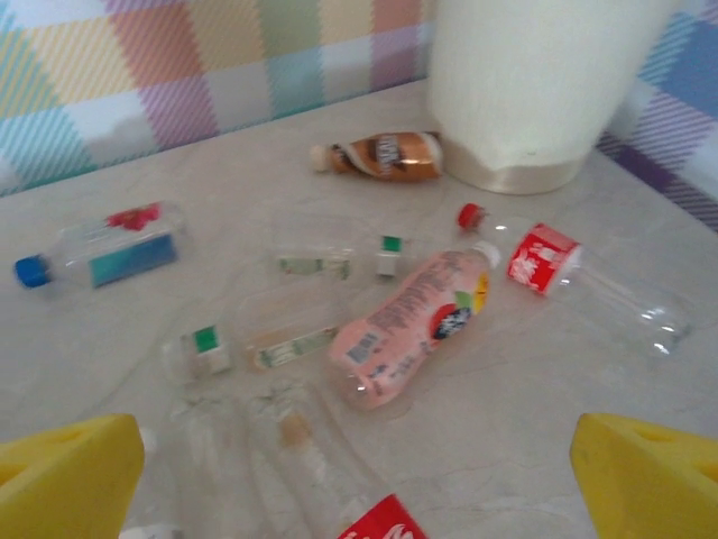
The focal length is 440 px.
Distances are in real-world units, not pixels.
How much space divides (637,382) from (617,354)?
0.030 m

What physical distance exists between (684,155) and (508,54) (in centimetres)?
35.1

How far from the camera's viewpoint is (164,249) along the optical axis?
1.576ft

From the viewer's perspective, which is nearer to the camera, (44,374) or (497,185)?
(44,374)

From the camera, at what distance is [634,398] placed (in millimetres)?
392

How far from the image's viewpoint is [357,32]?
655 mm

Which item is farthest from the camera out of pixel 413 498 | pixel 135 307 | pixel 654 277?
pixel 654 277

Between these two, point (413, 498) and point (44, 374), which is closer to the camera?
point (413, 498)

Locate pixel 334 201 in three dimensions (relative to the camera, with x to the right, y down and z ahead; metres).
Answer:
(-0.022, -0.086, 0.547)

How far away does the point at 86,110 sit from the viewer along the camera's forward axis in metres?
0.549

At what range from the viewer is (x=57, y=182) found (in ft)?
1.840

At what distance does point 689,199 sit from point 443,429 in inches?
20.34

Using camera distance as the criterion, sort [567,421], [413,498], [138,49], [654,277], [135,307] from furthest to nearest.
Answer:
[138,49] → [654,277] → [135,307] → [567,421] → [413,498]

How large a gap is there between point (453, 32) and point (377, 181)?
191 millimetres

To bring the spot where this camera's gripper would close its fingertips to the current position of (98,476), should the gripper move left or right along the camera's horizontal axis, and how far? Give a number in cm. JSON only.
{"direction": "left", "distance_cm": 4.7}

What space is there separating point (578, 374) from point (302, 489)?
0.267 m

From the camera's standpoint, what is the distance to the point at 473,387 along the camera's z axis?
1.300 ft

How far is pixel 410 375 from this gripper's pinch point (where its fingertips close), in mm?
276

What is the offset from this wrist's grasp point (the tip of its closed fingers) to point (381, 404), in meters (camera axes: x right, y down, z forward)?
(0.025, 0.082, 0.292)

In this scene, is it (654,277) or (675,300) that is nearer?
(675,300)

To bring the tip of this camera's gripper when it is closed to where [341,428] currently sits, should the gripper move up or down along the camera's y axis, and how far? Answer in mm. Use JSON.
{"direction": "down", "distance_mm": 97}

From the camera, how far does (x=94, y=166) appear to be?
60.1cm

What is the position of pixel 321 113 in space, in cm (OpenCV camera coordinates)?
(-4.8, -24.0, 67.2)

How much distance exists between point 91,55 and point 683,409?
0.718 metres

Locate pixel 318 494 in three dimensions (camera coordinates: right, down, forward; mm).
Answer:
(-27, 172, 338)

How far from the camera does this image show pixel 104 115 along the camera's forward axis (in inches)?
22.14

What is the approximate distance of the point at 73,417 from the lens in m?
0.372
